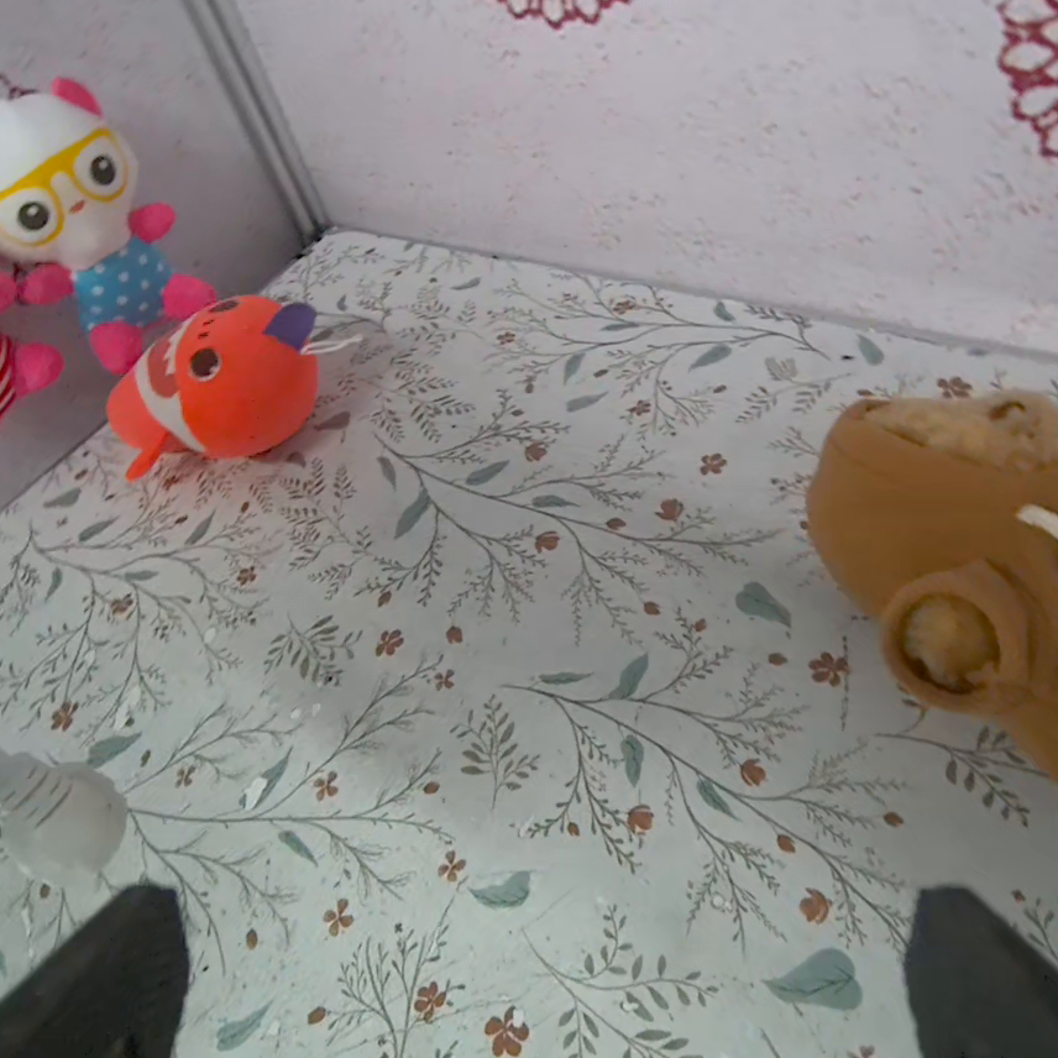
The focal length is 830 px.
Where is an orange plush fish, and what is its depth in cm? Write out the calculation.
Pixel: (221, 386)
Edge pixels: (200, 310), (230, 458)
Size in the image = sqrt((230 - 200)**2 + (458 - 310)**2) = 151 px
Actual size ~ 9.8 cm
Depth = focal length * actual size / size in the image = 830 * 9.8 / 151 = 53.9 cm
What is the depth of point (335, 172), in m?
0.833
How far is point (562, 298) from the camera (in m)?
0.657
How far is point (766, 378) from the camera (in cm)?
53.5
